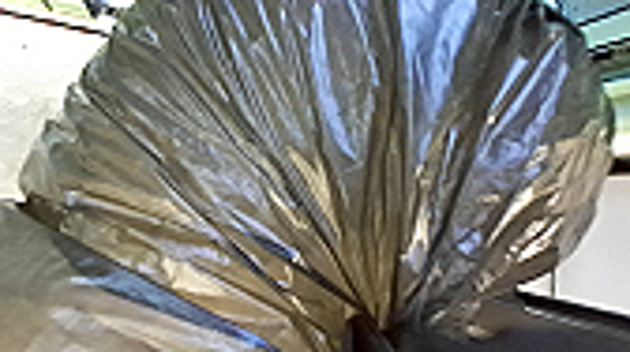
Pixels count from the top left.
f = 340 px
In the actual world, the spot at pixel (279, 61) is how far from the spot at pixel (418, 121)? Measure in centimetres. 5.6 cm or so.
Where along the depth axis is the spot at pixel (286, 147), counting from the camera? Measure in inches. I'd say 5.0 in.
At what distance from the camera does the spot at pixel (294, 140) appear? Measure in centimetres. The depth is 12.8 cm.
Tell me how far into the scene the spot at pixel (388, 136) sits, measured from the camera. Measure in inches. I'd estimate 4.9 in.
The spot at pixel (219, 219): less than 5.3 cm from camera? no
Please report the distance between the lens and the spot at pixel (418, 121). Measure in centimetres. Estimated at 12.2 cm.
